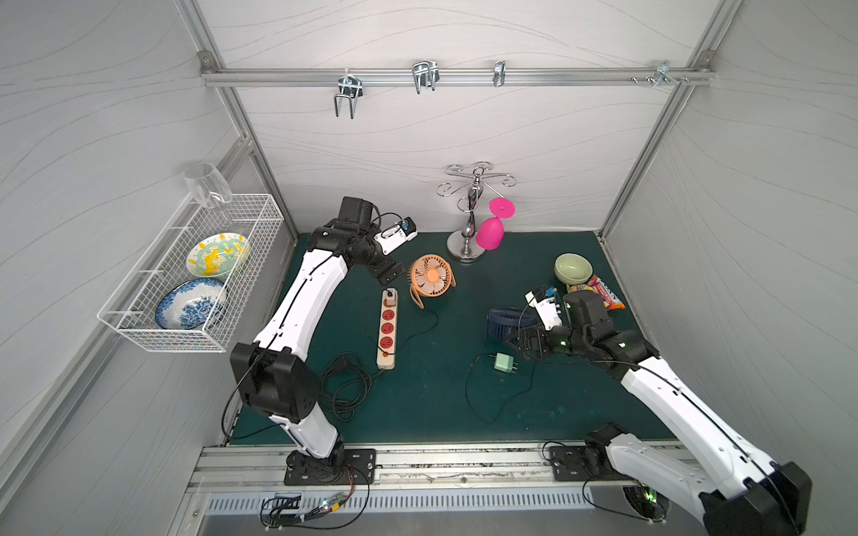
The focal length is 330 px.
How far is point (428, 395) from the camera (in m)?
0.862
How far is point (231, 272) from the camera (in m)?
0.618
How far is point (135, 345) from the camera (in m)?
0.572
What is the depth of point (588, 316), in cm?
59.2
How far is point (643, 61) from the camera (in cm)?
83.3
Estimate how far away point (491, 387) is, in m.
0.876
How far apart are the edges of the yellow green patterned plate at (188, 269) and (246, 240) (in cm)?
11.9
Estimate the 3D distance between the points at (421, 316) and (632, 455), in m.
0.615
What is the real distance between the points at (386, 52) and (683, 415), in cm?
94.3
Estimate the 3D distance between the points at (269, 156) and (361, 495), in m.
0.964
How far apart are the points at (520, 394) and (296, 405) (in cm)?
60.6
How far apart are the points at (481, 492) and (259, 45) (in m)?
1.172
